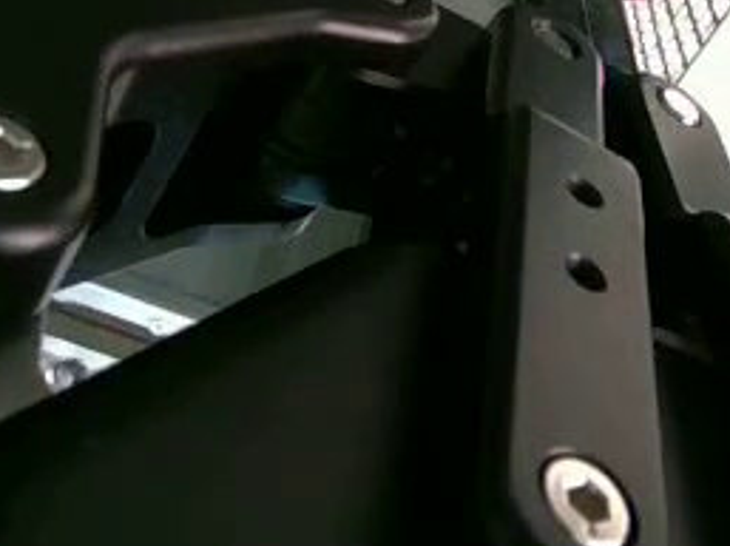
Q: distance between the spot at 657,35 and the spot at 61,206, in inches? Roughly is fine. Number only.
7
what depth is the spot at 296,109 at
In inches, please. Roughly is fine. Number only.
4
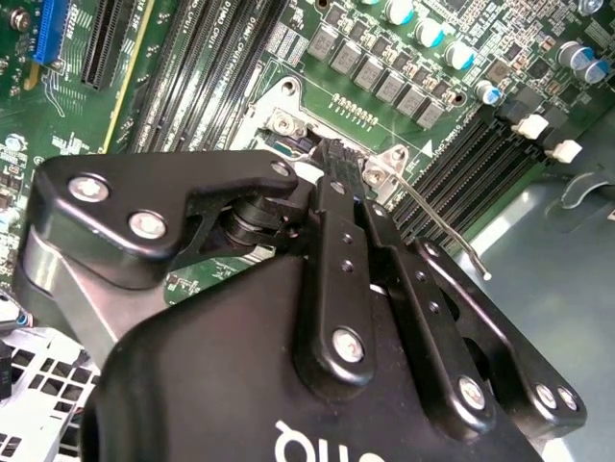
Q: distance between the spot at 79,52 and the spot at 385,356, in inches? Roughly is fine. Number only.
6
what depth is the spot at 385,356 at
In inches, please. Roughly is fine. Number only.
3
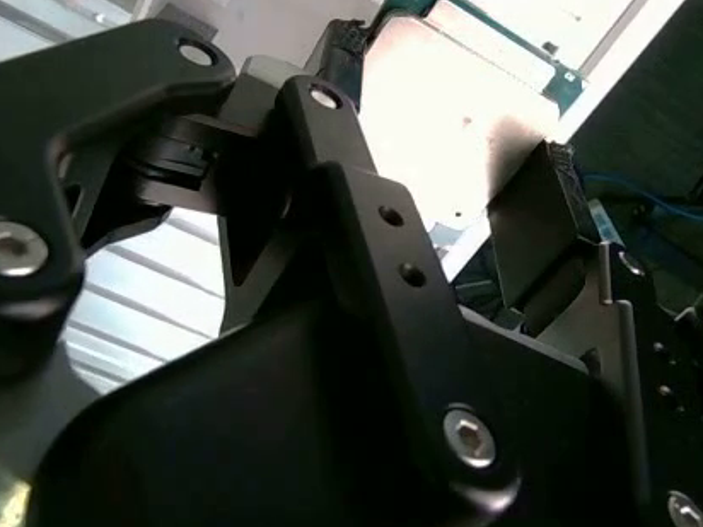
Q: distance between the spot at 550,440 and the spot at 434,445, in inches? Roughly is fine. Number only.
1
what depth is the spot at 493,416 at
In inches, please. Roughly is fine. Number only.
3
